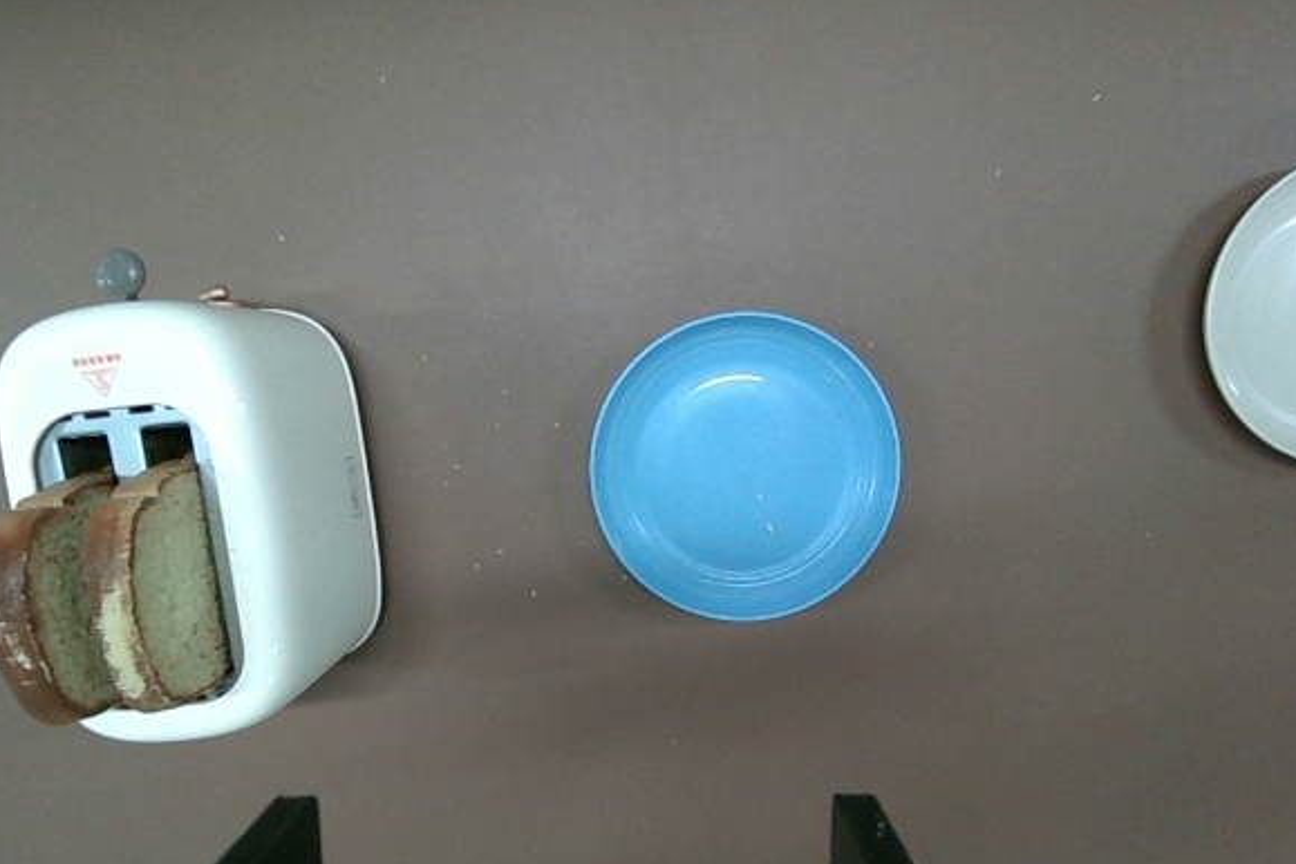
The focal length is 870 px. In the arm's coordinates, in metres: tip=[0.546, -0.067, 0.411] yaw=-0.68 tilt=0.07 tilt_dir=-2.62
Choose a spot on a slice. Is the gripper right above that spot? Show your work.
Slice: pixel (36, 605)
Spot straight below the gripper: (635, 482)
Error right in the picture ≈ -0.250 m
Error up in the picture ≈ -0.016 m
Picture right, in the arm's axes = (cos(yaw), sin(yaw)) = (cos(-0.68), sin(-0.68)) = (0.778, -0.629)
Picture up, in the arm's axes = (-sin(yaw), cos(yaw)) = (0.629, 0.778)
Move = error right × picture right + error up × picture up = -0.250 × (0.778, -0.629) + (-0.016) × (0.629, 0.778) = (-0.205, 0.145) m
Target = tip + move = (0.546, -0.067) + (-0.205, 0.145) = (0.341, 0.078) m
Distance to move = √((-0.205)² + 0.145²) = 0.251 m
Lined up (within 0.02 m)? 0.251 ≥ 0.02, so no
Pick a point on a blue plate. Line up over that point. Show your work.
Blue plate: pixel (748, 442)
Spot straight below the gripper: (635, 482)
Error right in the picture ≈ 0.074 m
Error up in the picture ≈ 0.025 m
Picture right, in the arm's axes = (cos(yaw), sin(yaw)) = (cos(-0.68), sin(-0.68)) = (0.778, -0.629)
Picture up, in the arm's axes = (-sin(yaw), cos(yaw)) = (0.629, 0.778)
Move = error right × picture right + error up × picture up = 0.074 × (0.778, -0.629) + 0.025 × (0.629, 0.778) = (0.073, -0.027) m
Target = tip + move = (0.546, -0.067) + (0.073, -0.027) = (0.619, -0.094) m
Distance to move = √(0.073² + (-0.027)²) = 0.078 m
Lined up to begin with (within 0.02 m)? 0.078 ≥ 0.02, so no
